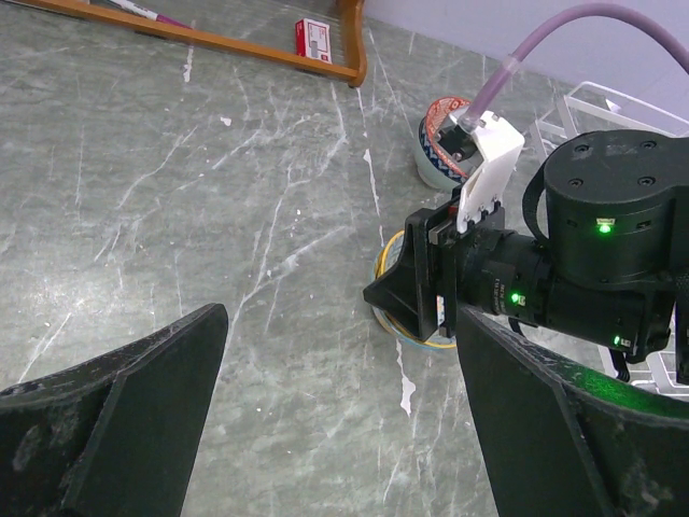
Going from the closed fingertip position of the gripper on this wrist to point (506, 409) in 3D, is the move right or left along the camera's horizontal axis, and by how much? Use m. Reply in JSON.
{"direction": "right", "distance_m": 0.038}

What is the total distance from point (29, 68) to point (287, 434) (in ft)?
1.421

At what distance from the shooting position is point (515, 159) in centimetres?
28.2

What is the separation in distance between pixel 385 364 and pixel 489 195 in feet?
0.706

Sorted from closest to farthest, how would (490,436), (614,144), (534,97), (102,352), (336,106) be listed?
(490,436)
(614,144)
(102,352)
(336,106)
(534,97)

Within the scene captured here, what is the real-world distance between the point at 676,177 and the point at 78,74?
1.675 ft

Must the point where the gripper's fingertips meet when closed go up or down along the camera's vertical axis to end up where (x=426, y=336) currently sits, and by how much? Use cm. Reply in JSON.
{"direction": "down", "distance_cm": 3.8}

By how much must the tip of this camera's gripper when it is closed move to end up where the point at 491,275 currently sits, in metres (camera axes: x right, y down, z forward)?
(0.096, -0.010, 0.126)

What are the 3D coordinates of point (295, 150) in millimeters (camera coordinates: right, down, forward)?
(-57, -132, 500)

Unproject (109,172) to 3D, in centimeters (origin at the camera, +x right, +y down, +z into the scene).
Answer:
(-22.4, -8.5, 40.1)

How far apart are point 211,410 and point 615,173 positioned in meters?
0.329

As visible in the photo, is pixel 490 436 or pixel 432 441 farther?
pixel 432 441

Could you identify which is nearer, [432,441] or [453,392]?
[432,441]

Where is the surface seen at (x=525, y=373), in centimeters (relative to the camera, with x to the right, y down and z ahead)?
(3.9, 2.4, 8.9)

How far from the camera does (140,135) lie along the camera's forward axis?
16.91 inches

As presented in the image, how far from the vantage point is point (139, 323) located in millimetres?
357

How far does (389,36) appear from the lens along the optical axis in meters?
0.669

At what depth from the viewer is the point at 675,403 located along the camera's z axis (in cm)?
6.7

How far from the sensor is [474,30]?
2.368ft

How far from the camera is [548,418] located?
0.079 metres

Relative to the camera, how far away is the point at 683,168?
0.583 feet

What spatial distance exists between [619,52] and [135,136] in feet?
2.815

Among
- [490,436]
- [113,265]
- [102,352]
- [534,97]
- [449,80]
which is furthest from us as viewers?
[534,97]

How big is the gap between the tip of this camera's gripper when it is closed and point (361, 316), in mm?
297

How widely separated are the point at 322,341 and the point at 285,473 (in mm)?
120

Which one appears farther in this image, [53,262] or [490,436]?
[53,262]

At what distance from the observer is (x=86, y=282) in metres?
0.354
